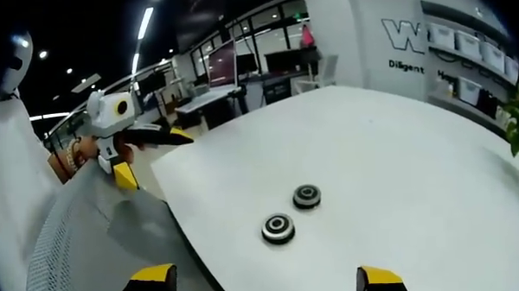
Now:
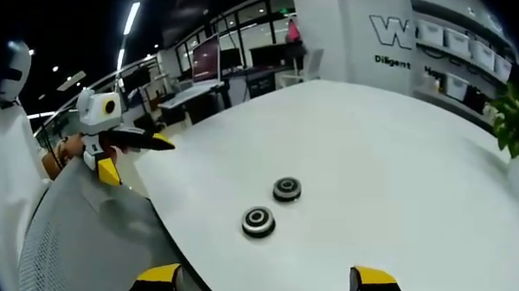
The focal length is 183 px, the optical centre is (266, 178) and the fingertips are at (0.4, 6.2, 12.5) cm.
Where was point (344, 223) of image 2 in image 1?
[363, 229]
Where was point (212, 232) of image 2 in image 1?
[231, 238]
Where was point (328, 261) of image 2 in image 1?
[346, 268]
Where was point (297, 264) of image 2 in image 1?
[316, 271]
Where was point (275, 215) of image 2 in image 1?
[295, 222]
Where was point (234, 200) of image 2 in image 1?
[254, 207]
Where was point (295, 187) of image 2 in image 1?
[315, 195]
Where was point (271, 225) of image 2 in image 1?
[292, 232]
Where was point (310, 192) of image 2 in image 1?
[330, 198]
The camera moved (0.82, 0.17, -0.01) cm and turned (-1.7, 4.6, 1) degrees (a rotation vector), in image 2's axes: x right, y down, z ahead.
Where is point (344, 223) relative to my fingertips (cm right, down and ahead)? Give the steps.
In image 1: (363, 229)
Lens distortion: too large to triangulate
Estimated depth ≈ 22.6 cm
Right of the camera ≈ 10.5 cm
Down from the camera ≈ 6.1 cm
From the fingertips = (right, down, depth) - fingertips = (10.5, 6.1, 22.6) - (0.4, 6.2, 12.5) = (10.1, -0.1, 10.1) cm
Between the fingers? no
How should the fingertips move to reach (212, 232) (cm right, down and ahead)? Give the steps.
In image 1: (231, 238)
Lens distortion: small
With the camera's turn undone = (231, 238) rotated by (1.7, -4.6, -1) degrees = (217, 234)
Disparity in x = 217 - 212 = 5 px, too small to triangulate
Estimated depth ≈ 24.6 cm
Right of the camera ≈ -7.8 cm
Down from the camera ≈ 7.8 cm
From the fingertips = (right, down, depth) - fingertips = (-7.8, 7.8, 24.6) - (0.4, 6.2, 12.5) = (-8.2, 1.6, 12.1) cm
Between the fingers? no
